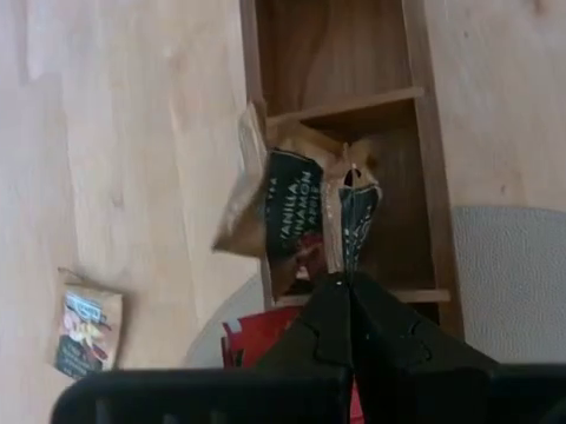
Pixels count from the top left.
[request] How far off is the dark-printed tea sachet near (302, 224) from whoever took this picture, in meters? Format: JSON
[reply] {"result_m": 0.142}
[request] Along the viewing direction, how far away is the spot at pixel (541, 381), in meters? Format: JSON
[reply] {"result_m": 0.033}
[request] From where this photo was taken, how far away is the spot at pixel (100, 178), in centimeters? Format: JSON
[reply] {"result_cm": 27.3}
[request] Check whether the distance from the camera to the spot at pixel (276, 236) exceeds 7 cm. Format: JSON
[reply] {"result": true}
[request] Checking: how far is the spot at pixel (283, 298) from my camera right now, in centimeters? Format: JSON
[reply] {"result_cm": 14.5}
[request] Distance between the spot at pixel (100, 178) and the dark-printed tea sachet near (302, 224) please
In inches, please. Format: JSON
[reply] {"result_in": 7.5}
